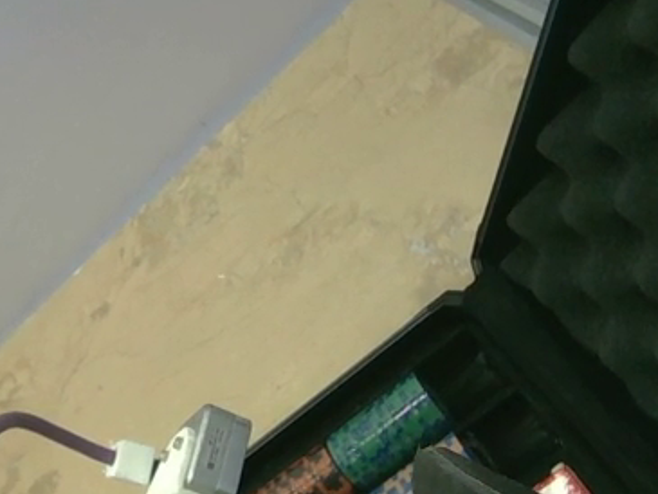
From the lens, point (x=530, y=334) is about forty-three centimetres away.
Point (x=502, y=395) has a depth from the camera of forty-six centimetres.
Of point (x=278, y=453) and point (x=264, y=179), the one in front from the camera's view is point (x=278, y=453).
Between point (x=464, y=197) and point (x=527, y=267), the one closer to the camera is point (x=527, y=267).
